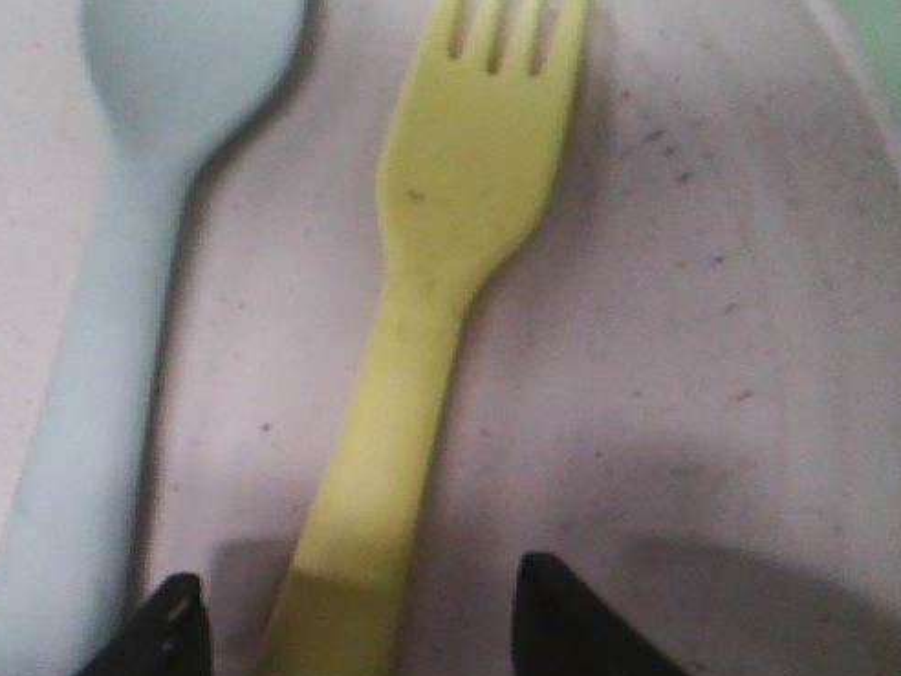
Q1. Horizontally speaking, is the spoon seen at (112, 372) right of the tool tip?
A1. no

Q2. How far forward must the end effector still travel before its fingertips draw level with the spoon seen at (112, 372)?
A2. 22 millimetres

